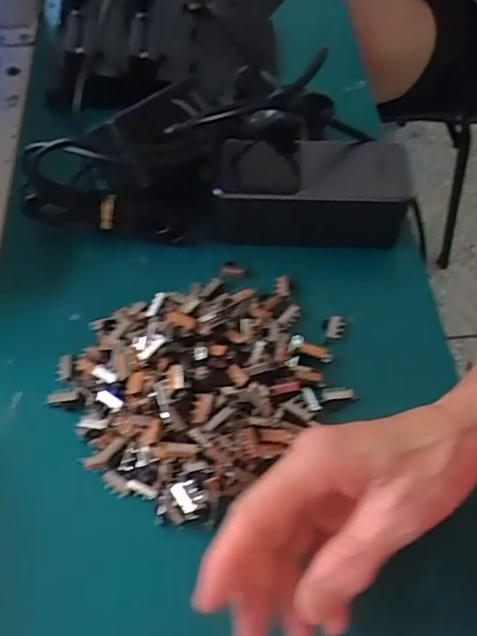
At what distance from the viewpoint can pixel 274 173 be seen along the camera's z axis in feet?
1.236

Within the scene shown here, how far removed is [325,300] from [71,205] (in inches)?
7.15

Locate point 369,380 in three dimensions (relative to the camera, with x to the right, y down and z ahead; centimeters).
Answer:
(8.0, 3.8, 32.6)

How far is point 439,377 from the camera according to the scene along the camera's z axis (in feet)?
1.048

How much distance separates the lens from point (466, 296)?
1290mm

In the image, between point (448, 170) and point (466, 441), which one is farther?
point (448, 170)

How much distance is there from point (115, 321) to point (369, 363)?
0.163m

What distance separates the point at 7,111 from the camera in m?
0.467

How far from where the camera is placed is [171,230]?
376 mm

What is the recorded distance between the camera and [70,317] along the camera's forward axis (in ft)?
1.182

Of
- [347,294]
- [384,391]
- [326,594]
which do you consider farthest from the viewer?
[347,294]

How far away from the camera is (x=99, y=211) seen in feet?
1.224

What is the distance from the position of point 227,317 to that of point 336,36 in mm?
496

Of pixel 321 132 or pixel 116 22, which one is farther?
pixel 116 22

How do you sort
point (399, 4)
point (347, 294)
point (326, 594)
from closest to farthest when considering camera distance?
point (326, 594), point (347, 294), point (399, 4)

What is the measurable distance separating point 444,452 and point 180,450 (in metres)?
0.133

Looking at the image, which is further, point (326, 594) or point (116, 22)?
point (116, 22)

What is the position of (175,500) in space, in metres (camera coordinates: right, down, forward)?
(-0.033, 0.096, 0.281)

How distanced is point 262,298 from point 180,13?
0.277m

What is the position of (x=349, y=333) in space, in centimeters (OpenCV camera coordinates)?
(7.1, 1.0, 34.4)

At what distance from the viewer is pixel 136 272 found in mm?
372

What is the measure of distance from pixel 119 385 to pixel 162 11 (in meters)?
0.328

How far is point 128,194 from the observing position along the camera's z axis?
14.31 inches
